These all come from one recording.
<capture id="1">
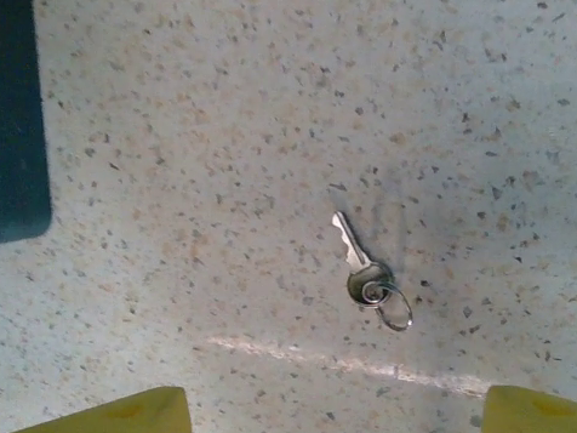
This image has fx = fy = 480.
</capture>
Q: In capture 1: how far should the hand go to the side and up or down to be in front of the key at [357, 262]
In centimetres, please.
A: Aligning the claw with the key at [357, 262] in the gripper's frame takes 0.7 centimetres right and 0.1 centimetres up.
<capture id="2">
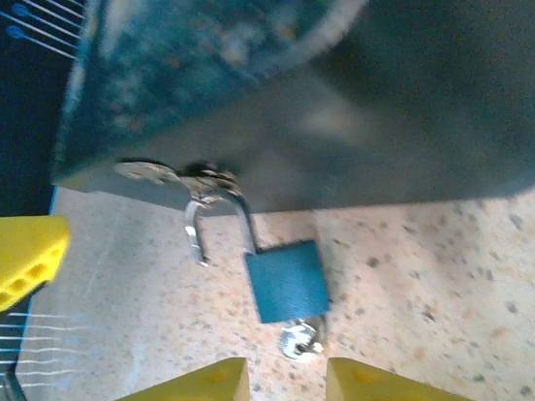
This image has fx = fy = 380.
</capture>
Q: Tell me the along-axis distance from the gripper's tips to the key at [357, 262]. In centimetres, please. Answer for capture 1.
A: Ignoring sideways offset, the key at [357, 262] is ahead of the fingertips along the gripper's axis by 5.7 centimetres.
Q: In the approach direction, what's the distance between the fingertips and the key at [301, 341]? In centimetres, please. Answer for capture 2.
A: Looking down the gripper's axis, the fingertips are behind the key at [301, 341] by 3.8 centimetres.
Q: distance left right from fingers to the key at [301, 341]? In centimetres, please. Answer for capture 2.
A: The sideways correction needed to align the end effector with the key at [301, 341] is 0.6 centimetres right.
